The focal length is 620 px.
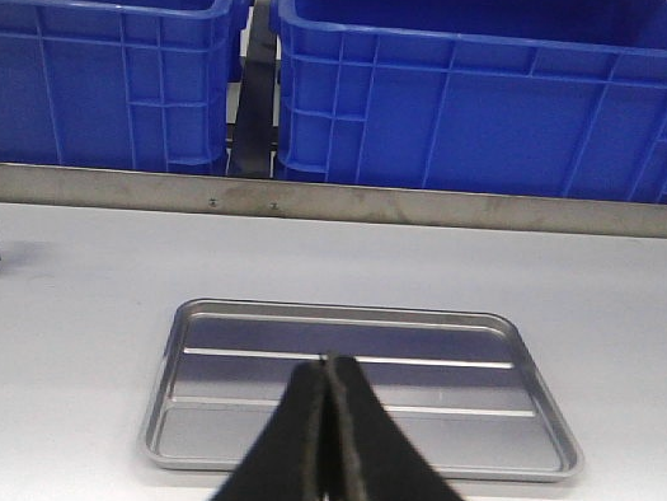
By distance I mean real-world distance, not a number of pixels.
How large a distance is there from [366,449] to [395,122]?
0.50 m

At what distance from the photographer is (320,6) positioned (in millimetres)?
786

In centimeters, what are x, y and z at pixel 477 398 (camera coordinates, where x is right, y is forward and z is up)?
(8.9, 39.5, -9.2)

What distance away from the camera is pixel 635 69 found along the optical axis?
532mm

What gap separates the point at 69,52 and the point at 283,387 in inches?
12.87

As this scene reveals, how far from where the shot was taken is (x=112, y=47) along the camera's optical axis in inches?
19.69

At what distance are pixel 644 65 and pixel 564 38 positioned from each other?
12.89 inches

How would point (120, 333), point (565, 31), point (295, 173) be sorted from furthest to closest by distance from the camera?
point (565, 31), point (295, 173), point (120, 333)

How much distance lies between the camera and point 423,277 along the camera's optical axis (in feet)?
1.71

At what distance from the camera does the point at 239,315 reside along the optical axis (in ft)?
1.45

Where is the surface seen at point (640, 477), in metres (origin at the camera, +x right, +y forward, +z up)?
(0.170, 0.357, -0.125)

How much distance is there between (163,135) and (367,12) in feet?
1.22

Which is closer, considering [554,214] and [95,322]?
[95,322]

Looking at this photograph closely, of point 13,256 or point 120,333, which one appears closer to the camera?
point 120,333

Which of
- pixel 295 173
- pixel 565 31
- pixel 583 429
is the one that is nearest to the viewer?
pixel 583 429

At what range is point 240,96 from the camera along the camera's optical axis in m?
0.72

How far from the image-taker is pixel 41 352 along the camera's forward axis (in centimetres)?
39.2

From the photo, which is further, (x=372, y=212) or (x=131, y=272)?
(x=372, y=212)

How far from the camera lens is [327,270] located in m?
0.52

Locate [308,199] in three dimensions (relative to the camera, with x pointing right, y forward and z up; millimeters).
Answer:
(-24, 587, 48)

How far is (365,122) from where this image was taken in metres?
0.55

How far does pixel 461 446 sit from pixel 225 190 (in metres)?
0.32

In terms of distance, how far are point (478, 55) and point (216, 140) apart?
242mm
